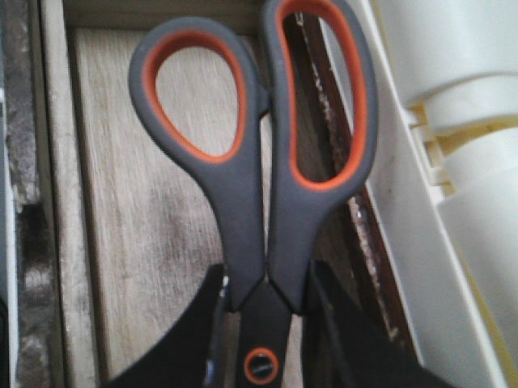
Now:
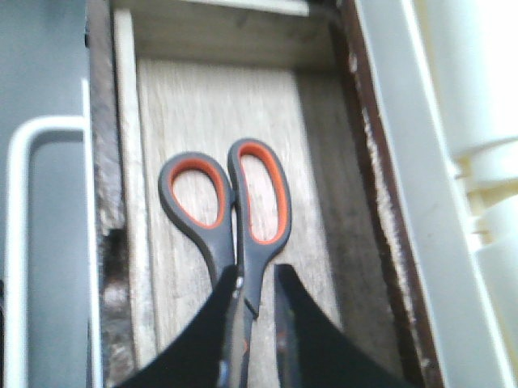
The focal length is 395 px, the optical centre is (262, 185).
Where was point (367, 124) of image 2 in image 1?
[317, 79]
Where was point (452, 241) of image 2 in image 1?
[411, 196]
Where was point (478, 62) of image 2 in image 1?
out of view
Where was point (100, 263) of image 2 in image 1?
[19, 246]
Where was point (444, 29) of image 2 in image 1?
out of view
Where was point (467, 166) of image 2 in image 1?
[422, 114]
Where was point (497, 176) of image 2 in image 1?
[457, 119]
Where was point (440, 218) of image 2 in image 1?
[398, 172]
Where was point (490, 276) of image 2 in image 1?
[452, 231]
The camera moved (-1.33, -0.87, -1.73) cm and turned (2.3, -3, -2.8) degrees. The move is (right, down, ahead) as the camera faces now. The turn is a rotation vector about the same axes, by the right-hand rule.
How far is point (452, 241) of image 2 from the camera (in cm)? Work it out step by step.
Match in image 1: (411, 196)
Lens distortion: small
With the camera's turn undone = (411, 196) rotated by (-2.3, 3, 2.8) degrees = (434, 220)
Disparity in y = 220 - 241 = -21 px
Pixels from centre = 220 - 185 = 35 px
Depth = (focal length * move down - pixels from centre * move ahead) / disparity = (395 * (-0.87) - 35 * (-1.73)) / (-21) = (-343.65 - (-60.55)) / (-21) = -283.1 / (-21) = 13.5 cm
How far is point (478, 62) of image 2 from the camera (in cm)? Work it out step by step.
Match in image 1: out of view, so can't triangulate
Depth by eye: about 13.6 cm
